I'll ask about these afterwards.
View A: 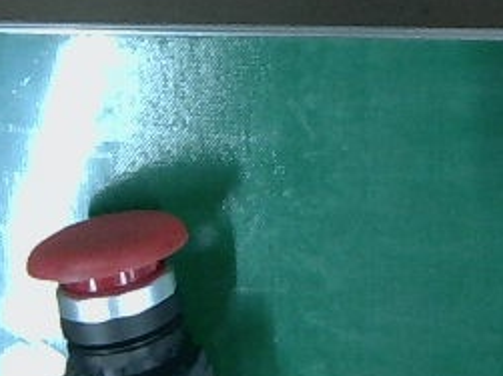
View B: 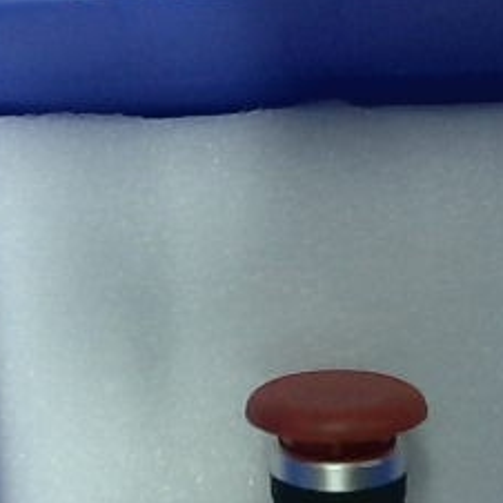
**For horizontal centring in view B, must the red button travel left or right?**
left

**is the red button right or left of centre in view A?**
left

